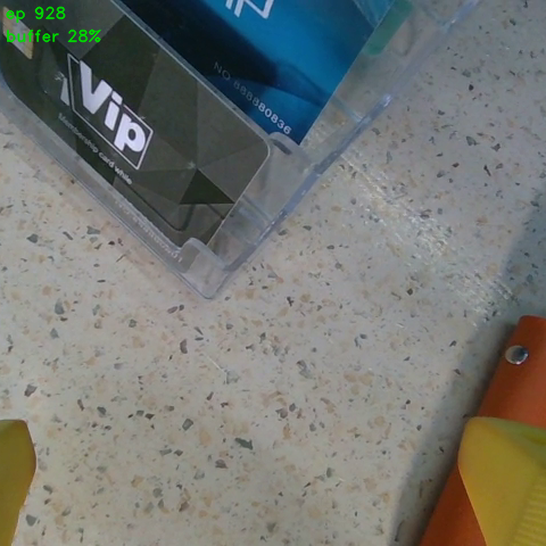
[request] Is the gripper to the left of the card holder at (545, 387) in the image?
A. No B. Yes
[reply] B.
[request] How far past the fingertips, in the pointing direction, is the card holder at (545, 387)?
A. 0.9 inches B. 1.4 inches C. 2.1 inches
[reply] B.
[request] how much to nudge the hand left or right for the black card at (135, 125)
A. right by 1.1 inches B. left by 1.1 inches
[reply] B.
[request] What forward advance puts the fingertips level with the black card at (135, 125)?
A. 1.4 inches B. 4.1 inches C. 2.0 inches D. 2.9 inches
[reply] C.
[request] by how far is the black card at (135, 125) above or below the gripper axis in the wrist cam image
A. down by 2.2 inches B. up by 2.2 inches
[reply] B.
